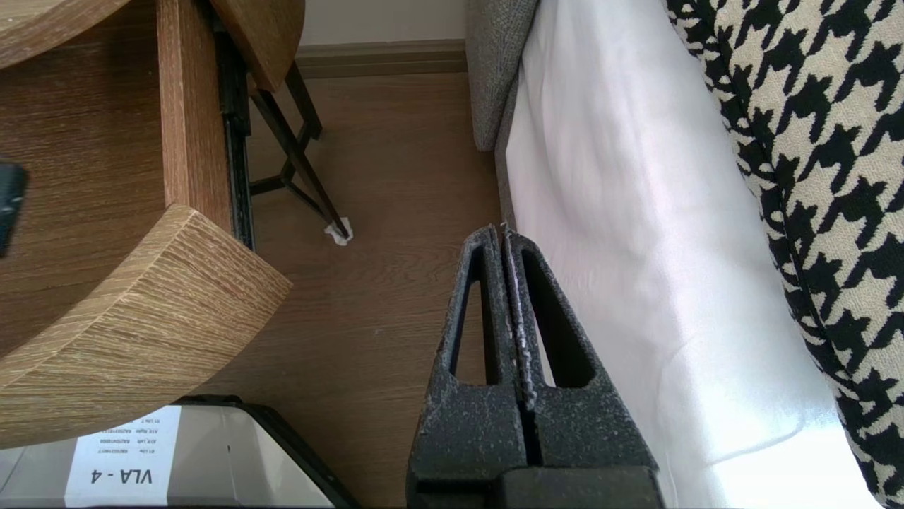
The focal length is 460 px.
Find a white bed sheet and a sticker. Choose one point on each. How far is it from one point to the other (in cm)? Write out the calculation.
White bed sheet: pixel (635, 206), depth ~ 23.5 cm
Sticker: pixel (121, 469), depth ~ 45.9 cm
Difference across the image ~ 49.7 cm
Depth difference = 45.9 - 23.5 = 22.4 cm
Straight-line distance = sqrt(difference across the image**2 + depth difference**2) = sqrt(49.7**2 + 22.4**2) = 54.5 cm
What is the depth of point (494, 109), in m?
0.602
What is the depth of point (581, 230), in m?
0.309
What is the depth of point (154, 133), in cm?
31.5
